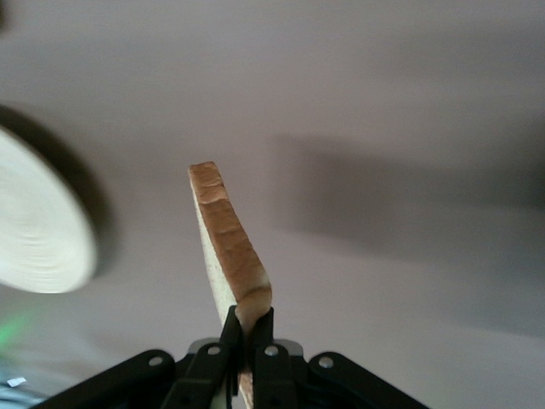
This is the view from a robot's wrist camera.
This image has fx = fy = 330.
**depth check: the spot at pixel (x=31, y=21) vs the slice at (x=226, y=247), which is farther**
the spot at pixel (x=31, y=21)

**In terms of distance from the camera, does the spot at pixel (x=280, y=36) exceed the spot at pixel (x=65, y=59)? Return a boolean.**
false

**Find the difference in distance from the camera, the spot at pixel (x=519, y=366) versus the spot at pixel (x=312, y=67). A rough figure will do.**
about 0.14 m

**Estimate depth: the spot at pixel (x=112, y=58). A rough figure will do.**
about 0.33 m

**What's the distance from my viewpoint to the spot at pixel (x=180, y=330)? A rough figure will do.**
about 0.55 m

